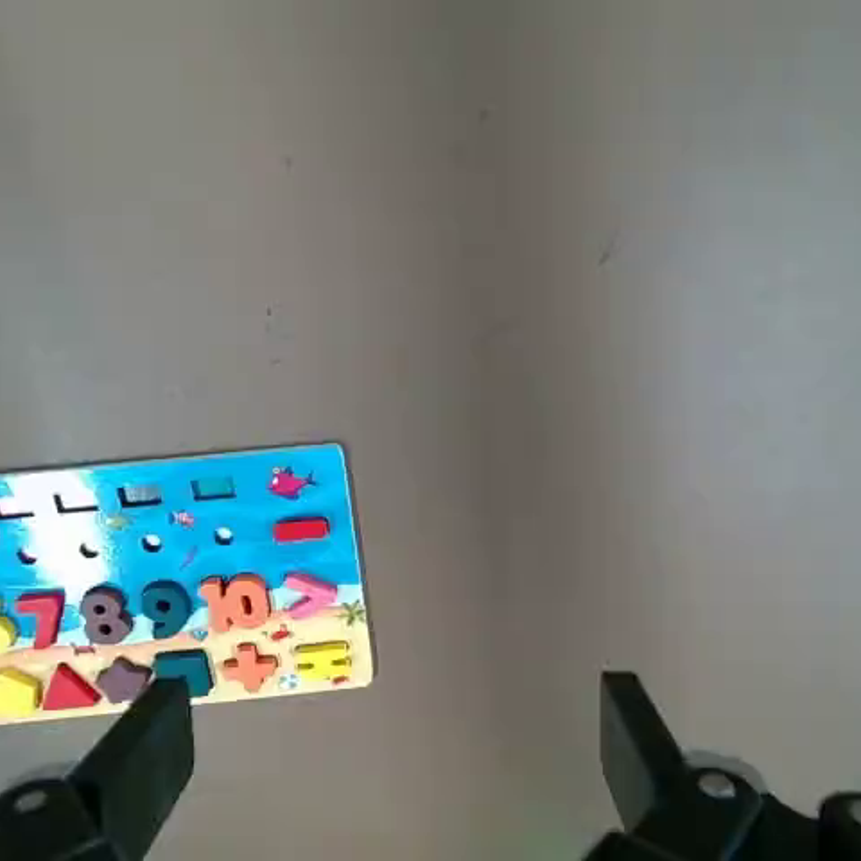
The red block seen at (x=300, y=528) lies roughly 28.5 cm from the fingertips.
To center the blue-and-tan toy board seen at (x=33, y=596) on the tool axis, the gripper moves 25.0 cm to the left and 8.0 cm down.
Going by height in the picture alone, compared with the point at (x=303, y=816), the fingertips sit higher.
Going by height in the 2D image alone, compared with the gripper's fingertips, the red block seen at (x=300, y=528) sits higher.
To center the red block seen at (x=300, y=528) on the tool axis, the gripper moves 7.9 cm to the left and 3.5 cm down.
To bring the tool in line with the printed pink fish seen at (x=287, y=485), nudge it left.
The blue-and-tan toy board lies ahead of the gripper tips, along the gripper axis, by 27.2 cm.
